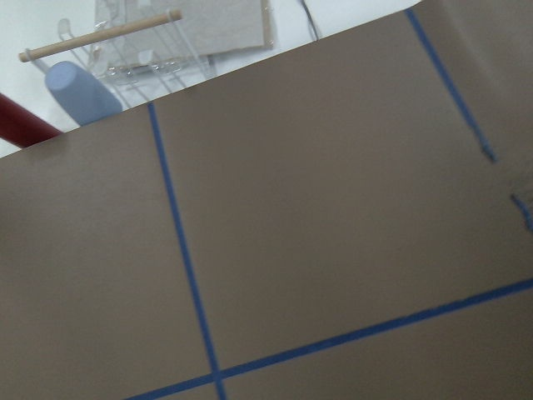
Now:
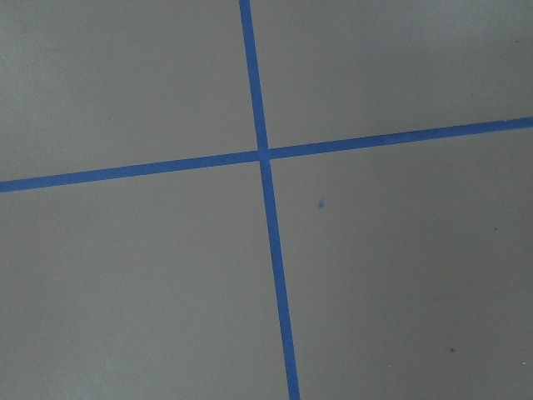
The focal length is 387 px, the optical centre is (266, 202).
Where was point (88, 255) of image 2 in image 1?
out of view
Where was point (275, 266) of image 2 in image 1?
out of view
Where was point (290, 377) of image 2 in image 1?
out of view
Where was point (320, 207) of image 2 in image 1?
out of view
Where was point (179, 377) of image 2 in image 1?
out of view
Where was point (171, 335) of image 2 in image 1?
out of view
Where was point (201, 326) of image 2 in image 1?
out of view
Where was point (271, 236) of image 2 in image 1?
out of view
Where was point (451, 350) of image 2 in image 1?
out of view
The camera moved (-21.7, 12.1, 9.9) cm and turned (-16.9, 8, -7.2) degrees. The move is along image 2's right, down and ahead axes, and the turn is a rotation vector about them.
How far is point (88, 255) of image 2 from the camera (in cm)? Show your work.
Match in image 1: out of view, so can't triangulate
Estimated depth ≈ 36.5 cm
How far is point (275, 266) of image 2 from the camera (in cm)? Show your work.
Match in image 1: out of view, so can't triangulate
Estimated depth ≈ 36.7 cm
